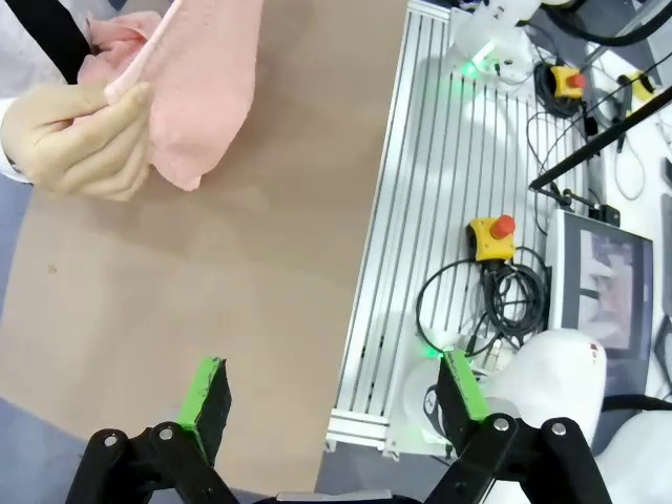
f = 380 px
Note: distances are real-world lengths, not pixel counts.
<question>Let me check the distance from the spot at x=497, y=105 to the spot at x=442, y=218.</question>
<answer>34 centimetres.</answer>
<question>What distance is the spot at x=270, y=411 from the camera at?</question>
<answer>52 centimetres.</answer>
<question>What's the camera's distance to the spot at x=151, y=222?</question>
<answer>54 centimetres.</answer>
